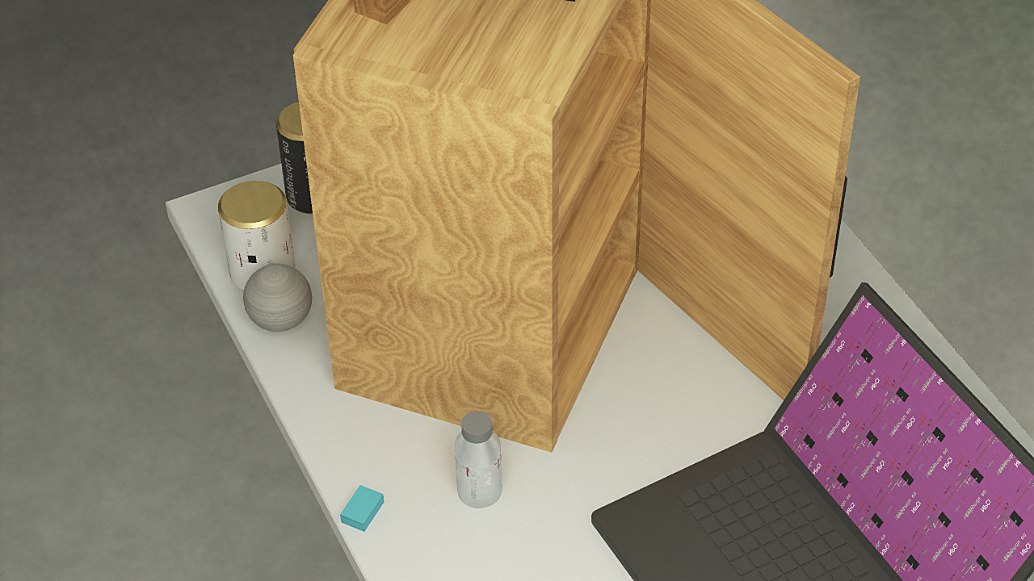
The ball located at [277, 297] to the bottle located at [478, 461], how far?
Answer: 0.3 m
So how far away from us is the can located at [254, 229] in this picture?
Answer: 2.1 m
Work out how far the ball located at [277, 297] is from the camera's viewpoint.
Answer: 2.1 m
Out of pixel [994, 386] and the block located at [362, 507], which is closer in?
Answer: The block located at [362, 507]
Estimate how far from the lens pixel [440, 255] is.
Answer: 1.8 m
The block located at [362, 507] from pixel [914, 499], distance?
Answer: 0.5 m
Range to pixel [351, 329]?
Answer: 2.0 m
